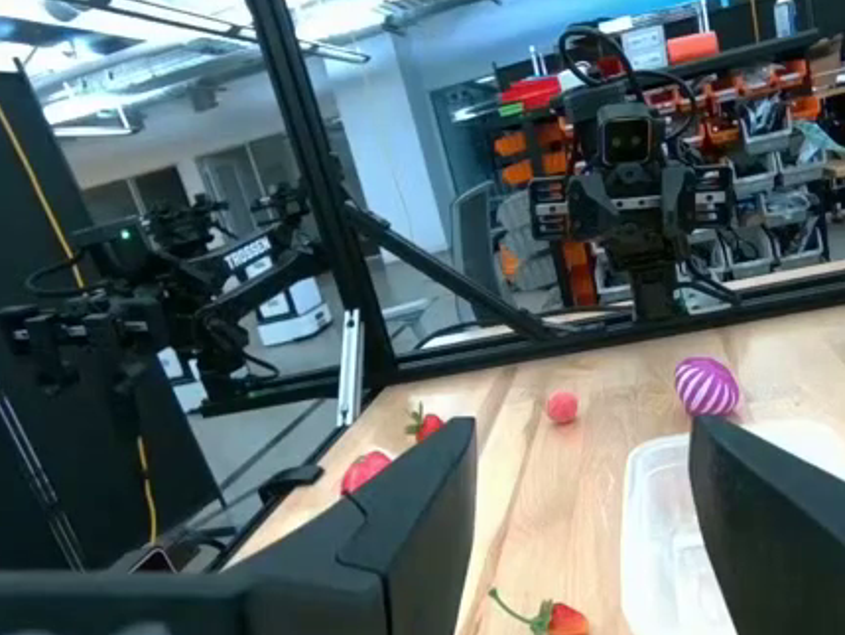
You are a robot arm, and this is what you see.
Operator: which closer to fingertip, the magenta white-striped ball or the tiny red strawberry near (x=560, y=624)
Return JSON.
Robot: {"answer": "tiny red strawberry"}
